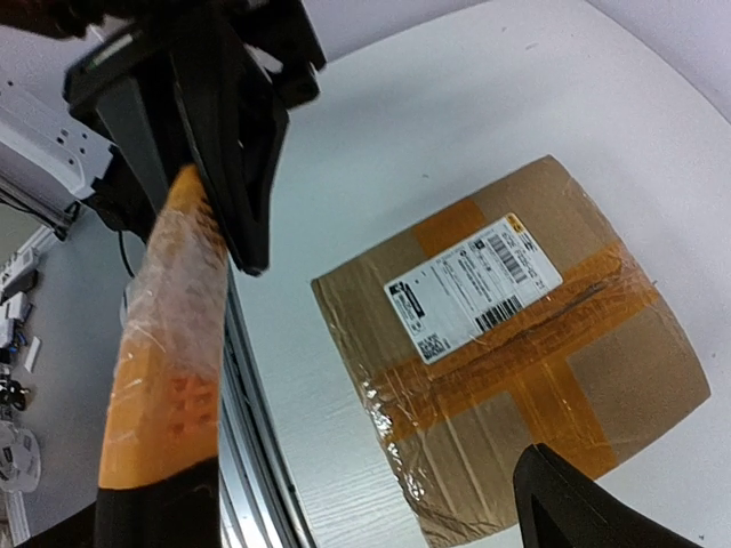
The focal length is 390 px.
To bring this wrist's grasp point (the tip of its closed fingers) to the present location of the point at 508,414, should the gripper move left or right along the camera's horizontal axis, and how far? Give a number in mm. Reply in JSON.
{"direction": "right", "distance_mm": 112}

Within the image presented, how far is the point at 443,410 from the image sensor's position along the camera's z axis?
0.907ft

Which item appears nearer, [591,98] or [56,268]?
[591,98]

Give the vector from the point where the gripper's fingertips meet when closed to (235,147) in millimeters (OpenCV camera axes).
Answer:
(-38, -92, 22)

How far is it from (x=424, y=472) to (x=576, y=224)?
0.23 m

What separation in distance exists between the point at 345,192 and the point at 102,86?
36.6 centimetres

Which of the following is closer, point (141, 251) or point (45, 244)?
point (141, 251)

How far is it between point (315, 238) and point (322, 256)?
26mm

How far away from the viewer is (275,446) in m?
0.37

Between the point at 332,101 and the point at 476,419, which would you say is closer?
the point at 476,419

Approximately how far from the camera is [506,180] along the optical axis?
33.0cm

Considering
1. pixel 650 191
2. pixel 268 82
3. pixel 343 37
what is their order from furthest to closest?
pixel 343 37
pixel 650 191
pixel 268 82

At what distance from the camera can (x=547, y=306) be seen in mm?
281

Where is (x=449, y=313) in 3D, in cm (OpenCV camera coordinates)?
(7.2, 3.0, 30.2)

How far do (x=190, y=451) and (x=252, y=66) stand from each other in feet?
0.43

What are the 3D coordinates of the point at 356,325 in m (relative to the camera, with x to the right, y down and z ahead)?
(0.000, 0.042, 0.318)

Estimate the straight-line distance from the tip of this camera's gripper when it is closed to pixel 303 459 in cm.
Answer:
30.1

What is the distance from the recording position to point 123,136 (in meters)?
0.11

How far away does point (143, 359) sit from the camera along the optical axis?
66mm

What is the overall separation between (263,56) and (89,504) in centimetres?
58.1

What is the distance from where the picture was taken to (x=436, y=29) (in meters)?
0.55

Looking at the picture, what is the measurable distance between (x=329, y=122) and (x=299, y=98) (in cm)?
38.5

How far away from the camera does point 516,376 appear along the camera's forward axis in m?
0.27

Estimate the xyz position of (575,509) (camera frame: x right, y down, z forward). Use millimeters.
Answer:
(48, 52, 66)

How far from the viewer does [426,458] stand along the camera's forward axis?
0.27 meters

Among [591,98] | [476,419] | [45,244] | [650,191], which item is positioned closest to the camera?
[476,419]

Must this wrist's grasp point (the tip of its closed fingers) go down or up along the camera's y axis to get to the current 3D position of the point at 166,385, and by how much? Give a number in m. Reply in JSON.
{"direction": "up", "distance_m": 0.031}
